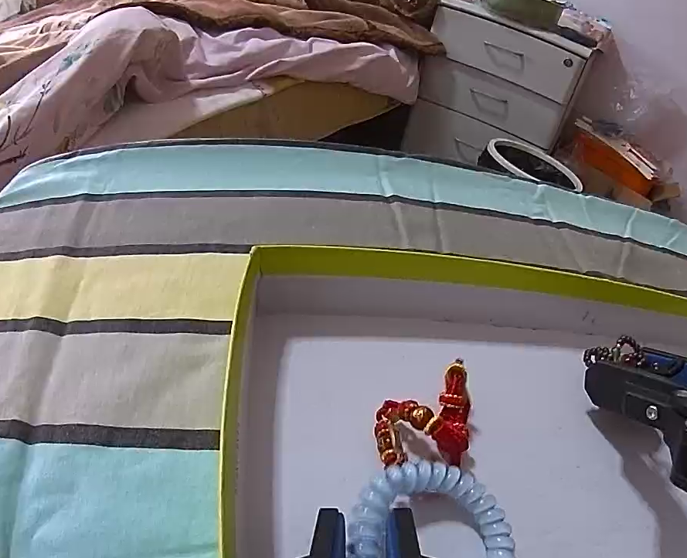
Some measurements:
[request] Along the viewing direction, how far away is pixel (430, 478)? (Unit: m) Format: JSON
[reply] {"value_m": 0.133}
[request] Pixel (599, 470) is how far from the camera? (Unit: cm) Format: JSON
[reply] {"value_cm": 15.4}
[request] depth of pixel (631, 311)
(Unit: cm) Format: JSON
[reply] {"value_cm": 21.0}
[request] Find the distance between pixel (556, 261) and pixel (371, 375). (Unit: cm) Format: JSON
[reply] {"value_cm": 15.5}
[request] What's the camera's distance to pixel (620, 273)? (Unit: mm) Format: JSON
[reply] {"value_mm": 273}
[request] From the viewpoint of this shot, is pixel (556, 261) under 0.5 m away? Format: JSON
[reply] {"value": true}
